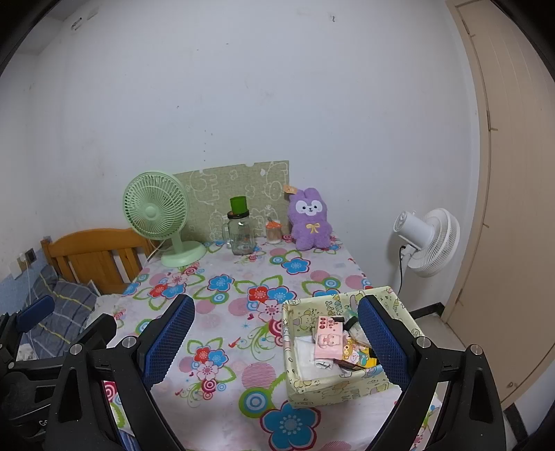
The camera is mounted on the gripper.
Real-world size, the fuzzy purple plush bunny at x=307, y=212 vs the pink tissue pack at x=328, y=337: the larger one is the fuzzy purple plush bunny.
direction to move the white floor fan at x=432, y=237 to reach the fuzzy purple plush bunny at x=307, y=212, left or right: left
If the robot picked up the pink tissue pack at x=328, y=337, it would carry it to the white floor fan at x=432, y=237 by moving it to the right in the frame.
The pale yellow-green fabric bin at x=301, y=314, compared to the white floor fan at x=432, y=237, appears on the left side in the image.
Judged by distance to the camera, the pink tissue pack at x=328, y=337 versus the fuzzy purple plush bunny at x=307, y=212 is closer.
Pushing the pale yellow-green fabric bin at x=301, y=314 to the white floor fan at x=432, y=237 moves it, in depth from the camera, farther
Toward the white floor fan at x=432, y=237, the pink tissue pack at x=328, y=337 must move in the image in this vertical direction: up.
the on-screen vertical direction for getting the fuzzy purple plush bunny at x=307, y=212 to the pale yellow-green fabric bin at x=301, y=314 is down
